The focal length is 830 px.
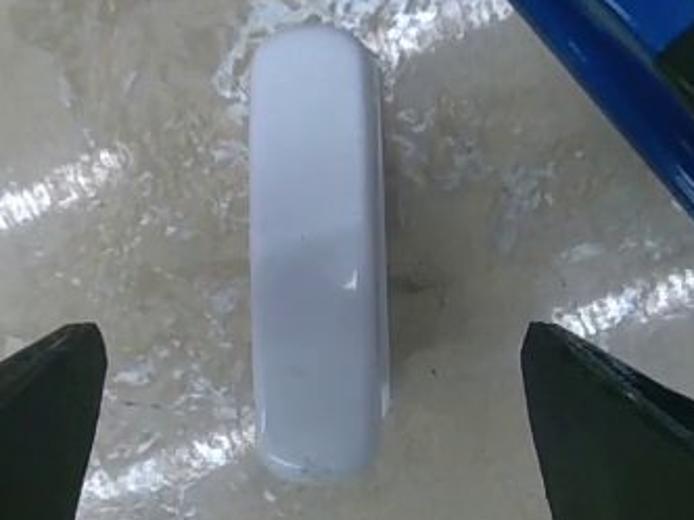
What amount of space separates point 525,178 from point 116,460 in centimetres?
14.4

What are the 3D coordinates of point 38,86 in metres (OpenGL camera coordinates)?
(-0.086, 0.049, -0.226)

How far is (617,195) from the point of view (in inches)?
8.50

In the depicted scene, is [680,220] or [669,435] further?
[680,220]

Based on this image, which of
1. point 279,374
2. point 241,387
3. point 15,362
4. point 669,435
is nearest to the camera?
point 669,435

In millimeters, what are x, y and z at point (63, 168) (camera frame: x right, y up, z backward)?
(-80, 26, -230)

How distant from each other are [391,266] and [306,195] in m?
0.05

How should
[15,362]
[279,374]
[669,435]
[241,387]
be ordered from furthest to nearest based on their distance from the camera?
1. [241,387]
2. [279,374]
3. [15,362]
4. [669,435]

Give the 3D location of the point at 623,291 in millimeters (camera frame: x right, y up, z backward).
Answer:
(73, -8, -220)

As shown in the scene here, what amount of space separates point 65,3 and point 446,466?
0.17 metres

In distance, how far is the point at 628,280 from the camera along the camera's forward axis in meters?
0.22

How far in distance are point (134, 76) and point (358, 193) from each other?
8.2 cm

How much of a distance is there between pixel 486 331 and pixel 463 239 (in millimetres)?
26

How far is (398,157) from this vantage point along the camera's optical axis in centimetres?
22.0

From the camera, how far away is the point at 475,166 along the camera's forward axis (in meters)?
0.22

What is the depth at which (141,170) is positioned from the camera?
8.96 inches

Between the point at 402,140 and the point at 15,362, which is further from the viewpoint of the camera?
the point at 402,140

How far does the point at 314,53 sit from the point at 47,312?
11.6cm

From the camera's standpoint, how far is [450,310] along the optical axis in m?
0.23

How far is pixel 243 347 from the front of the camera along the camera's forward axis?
0.23 metres

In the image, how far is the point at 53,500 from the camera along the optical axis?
0.12 metres

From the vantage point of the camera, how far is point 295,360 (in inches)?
7.22
